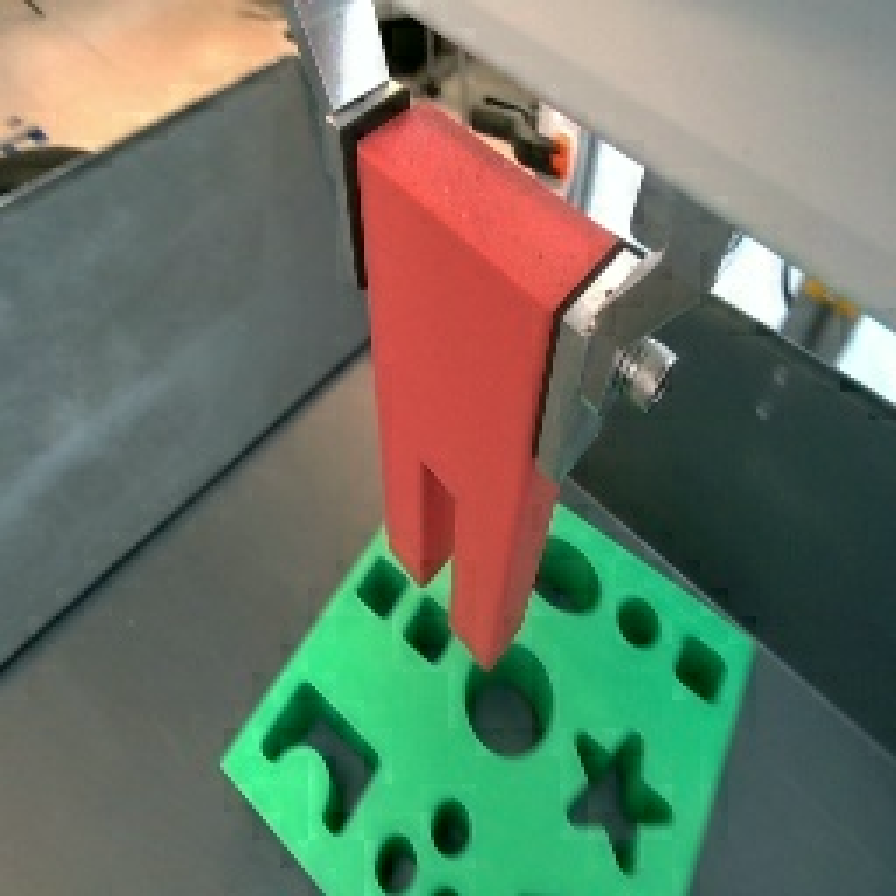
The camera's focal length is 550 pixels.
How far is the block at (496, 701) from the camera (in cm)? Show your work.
Actual size ≈ 28.1 cm
Edges: (264, 701), (740, 701)
Size in pixels = 740 - 264 = 476 px
Depth = focal length · actual size / size in pixels = 550 · 28.1 / 476 = 32.5 cm
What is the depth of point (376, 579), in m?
0.37
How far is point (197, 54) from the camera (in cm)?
248.1
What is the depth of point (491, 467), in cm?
14.7
